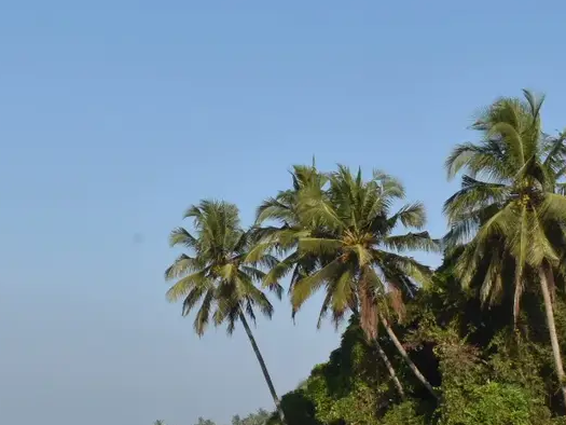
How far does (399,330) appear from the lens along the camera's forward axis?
3787 centimetres

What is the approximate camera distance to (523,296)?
34362mm

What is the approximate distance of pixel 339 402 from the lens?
37408 millimetres

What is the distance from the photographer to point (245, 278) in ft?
141

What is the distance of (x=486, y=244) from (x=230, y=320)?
44.6 ft

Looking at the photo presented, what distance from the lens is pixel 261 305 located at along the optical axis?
4325 centimetres

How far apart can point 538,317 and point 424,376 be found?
4.30m

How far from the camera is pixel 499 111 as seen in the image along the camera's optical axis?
108 ft

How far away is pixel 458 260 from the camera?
112 feet

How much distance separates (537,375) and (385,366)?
576 cm

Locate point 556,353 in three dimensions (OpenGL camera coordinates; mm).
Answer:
(7606, -4017, -31818)

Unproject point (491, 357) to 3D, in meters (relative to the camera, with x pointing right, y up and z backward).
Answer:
(6.21, -4.43, -33.90)

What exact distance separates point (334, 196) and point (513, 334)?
7.36m

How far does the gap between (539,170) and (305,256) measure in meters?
8.46

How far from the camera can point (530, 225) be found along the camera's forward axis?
31.2 meters

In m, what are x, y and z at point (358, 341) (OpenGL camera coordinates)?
(2.68, -4.66, -39.69)

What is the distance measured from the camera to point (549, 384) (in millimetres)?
33205
